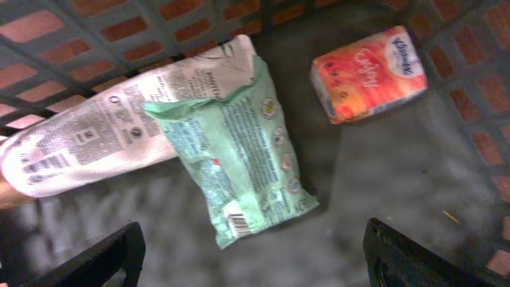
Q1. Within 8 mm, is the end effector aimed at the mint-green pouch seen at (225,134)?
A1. nope

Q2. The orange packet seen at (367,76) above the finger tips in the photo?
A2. Yep.

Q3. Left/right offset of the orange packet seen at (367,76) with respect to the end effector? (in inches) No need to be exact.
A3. Maybe 3 in right.

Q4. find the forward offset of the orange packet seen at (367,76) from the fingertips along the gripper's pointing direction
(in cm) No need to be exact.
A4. 12 cm.

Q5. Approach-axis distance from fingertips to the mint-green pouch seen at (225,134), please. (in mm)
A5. About 62 mm along the axis.

